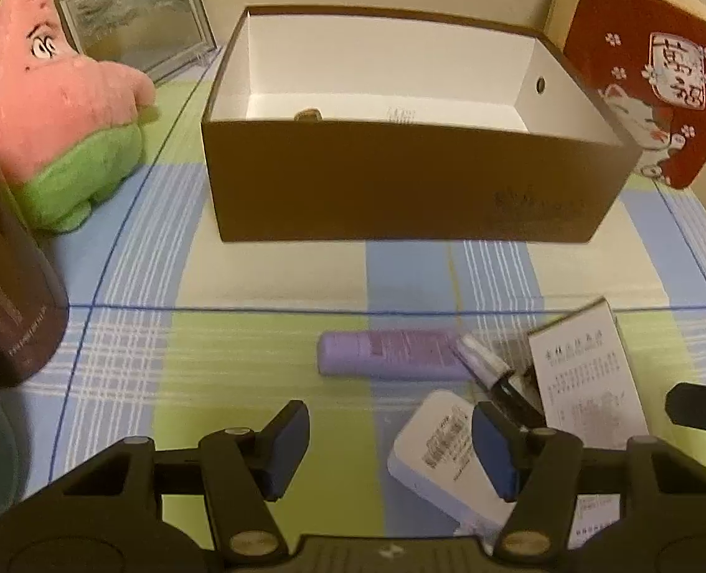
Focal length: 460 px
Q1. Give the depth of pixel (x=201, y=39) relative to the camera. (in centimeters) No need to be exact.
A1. 55 centimeters.

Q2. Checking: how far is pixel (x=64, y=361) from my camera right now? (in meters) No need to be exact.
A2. 0.30 meters.

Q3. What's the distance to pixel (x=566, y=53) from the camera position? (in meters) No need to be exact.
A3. 0.43 meters.

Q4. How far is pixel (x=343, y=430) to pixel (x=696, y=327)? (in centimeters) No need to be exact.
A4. 35 centimeters.

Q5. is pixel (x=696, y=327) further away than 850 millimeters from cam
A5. No.

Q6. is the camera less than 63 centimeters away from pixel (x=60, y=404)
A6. Yes.

